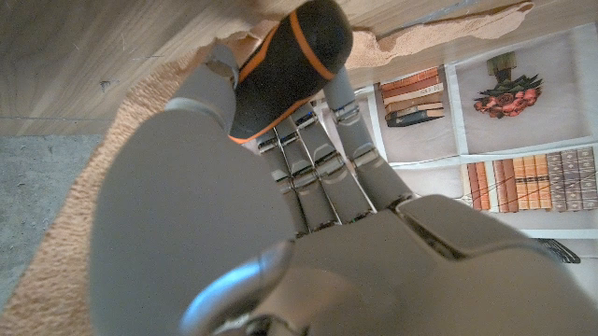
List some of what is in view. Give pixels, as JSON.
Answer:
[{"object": "black-and-orange handle", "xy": [291, 60]}]

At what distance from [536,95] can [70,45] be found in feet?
2.28

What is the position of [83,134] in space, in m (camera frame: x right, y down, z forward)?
(-0.627, -0.105, 0.618)

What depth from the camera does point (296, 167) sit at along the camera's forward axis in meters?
0.13

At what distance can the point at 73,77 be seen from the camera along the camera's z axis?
0.26m

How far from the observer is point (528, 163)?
1.339ft

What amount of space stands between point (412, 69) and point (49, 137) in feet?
3.11

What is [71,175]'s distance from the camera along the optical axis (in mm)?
602

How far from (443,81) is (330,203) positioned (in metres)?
0.51

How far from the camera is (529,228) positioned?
0.42 meters

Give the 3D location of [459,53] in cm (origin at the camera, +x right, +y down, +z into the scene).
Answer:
(31.6, -21.1, 39.8)

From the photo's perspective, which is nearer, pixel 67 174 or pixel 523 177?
pixel 523 177

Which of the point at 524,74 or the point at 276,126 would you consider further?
the point at 524,74

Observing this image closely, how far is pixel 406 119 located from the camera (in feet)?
1.66

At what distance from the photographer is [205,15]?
18.8 cm

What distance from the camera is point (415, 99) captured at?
1.624 ft

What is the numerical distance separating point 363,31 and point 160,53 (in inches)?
9.69

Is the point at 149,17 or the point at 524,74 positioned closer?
the point at 149,17
